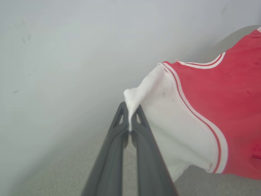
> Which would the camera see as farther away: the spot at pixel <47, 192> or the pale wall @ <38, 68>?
My answer is the pale wall @ <38, 68>.
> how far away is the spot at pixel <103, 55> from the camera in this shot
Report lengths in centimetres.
41.6 centimetres, roughly.
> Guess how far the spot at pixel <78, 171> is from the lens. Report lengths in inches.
Maybe 12.5 inches.
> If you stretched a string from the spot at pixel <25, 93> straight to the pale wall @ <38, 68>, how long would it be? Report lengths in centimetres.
Looks like 8.3 centimetres.
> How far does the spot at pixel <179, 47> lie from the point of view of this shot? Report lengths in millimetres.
524 millimetres from the camera.
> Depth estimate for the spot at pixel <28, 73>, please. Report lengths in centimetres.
It's 36.1 centimetres away.
